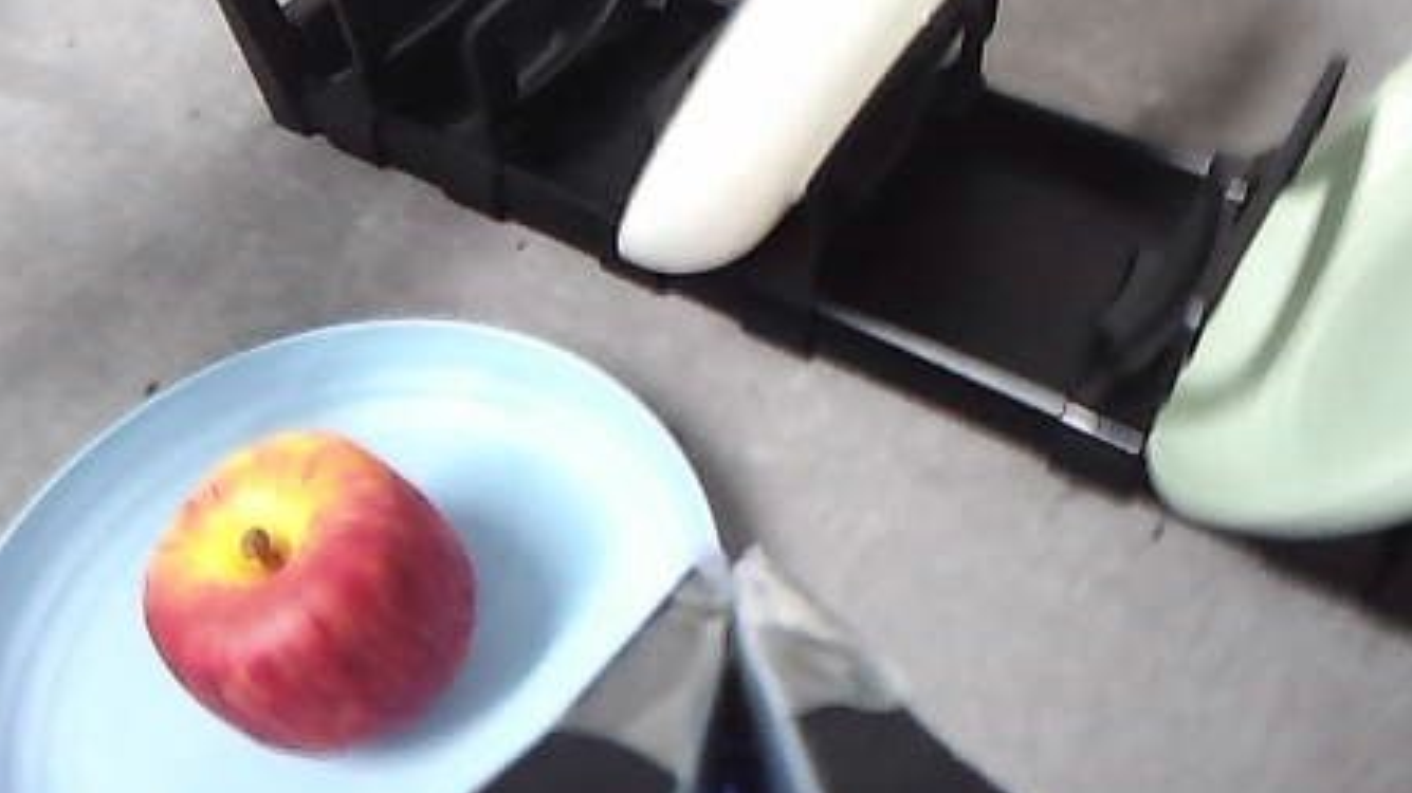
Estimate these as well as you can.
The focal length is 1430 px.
Between the blue plate and the apple, the nearer to the camera turns out to be the apple.
For the apple, the width is 7.4 cm.
